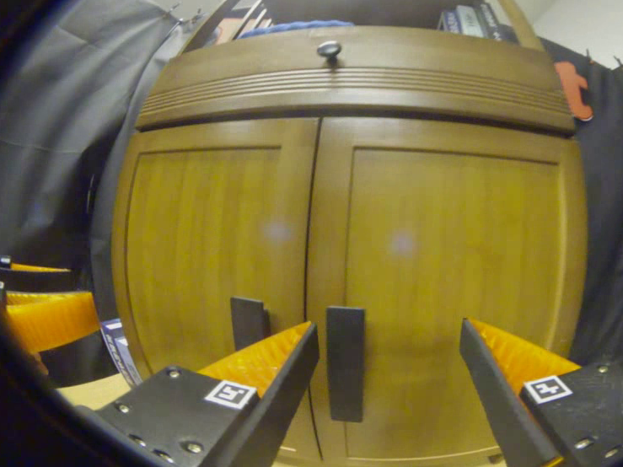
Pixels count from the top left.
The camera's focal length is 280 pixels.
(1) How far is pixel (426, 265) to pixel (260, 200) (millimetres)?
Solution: 163 mm
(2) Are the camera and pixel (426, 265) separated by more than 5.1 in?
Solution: yes
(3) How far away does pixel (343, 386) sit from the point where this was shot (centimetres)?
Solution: 19.7 cm
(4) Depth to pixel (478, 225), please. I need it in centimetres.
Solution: 19.9 cm
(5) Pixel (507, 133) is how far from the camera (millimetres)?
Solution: 189 mm
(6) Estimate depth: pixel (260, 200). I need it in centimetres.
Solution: 24.9 cm
